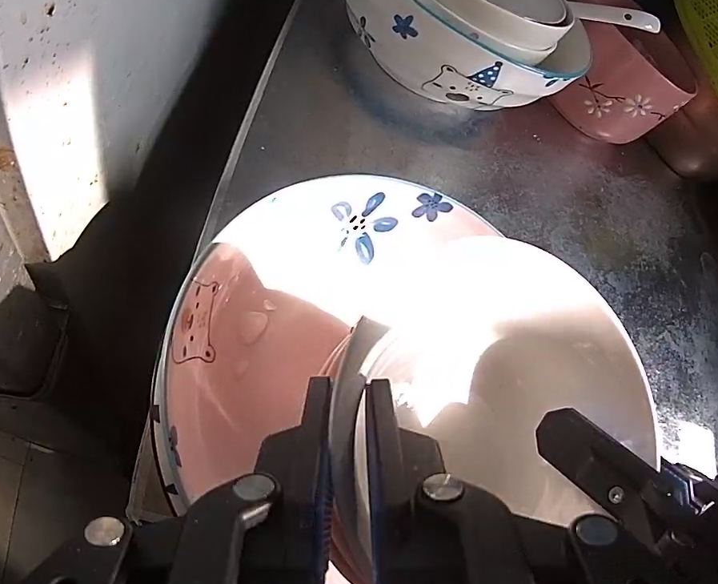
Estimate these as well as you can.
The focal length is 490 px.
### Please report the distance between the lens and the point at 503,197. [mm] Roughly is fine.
Estimated at 319mm.

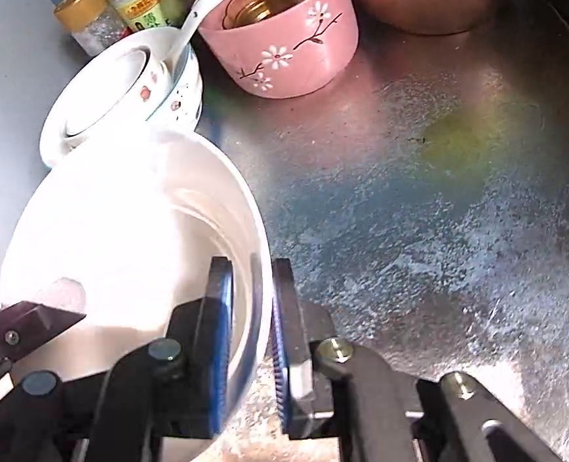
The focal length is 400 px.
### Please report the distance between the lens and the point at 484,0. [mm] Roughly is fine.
Estimated at 287mm.

